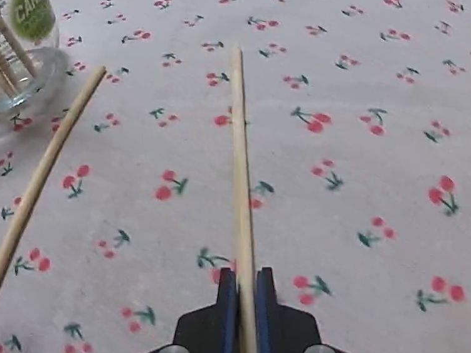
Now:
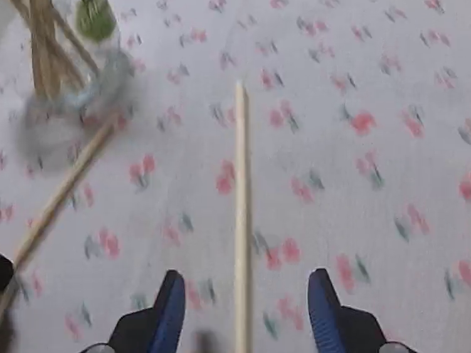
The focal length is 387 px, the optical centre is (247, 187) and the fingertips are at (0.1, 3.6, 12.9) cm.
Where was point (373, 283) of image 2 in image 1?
[334, 297]
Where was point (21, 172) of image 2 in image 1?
out of view
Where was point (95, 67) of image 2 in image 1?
[31, 67]
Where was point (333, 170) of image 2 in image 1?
[286, 174]
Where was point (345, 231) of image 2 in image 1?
[300, 241]
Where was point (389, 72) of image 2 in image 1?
[347, 71]
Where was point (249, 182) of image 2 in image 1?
[192, 190]
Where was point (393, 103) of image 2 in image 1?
[351, 103]
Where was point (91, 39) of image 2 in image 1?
[27, 36]
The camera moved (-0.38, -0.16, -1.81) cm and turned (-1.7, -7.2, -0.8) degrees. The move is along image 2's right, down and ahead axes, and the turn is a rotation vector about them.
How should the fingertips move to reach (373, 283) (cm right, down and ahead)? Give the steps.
Match in image 1: (334, 297)
Lens distortion: too large to triangulate
Estimated depth ≈ 14.1 cm
Right of the camera ≈ 4.9 cm
Down from the camera ≈ 3.7 cm
Offset = (right, down, depth) - fingertips = (4.9, 3.7, 14.1) - (0.1, 3.6, 12.9) = (4.8, 0.1, 1.2) cm
Between the fingers? maybe
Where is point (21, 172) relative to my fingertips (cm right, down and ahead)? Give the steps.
Match in image 1: out of view, so can't triangulate
Estimated depth ≈ 20.7 cm
Right of the camera ≈ -13.8 cm
Down from the camera ≈ -0.9 cm
Offset = (right, down, depth) - fingertips = (-13.8, -0.9, 20.7) - (0.1, 3.6, 12.9) = (-13.9, -4.5, 7.8) cm
Between the fingers? no
